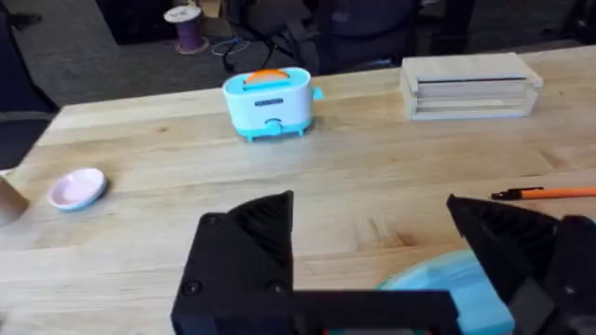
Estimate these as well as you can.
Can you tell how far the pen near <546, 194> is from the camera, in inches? Around 16.3 inches.
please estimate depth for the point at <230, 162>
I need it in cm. Around 53.6 centimeters.
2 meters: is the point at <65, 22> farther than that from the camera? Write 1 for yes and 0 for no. 1
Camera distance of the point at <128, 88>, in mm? Around 2701 millimeters.
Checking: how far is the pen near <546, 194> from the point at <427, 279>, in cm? Around 24.1 centimeters.
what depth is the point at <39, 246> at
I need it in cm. Around 46.4 centimeters.
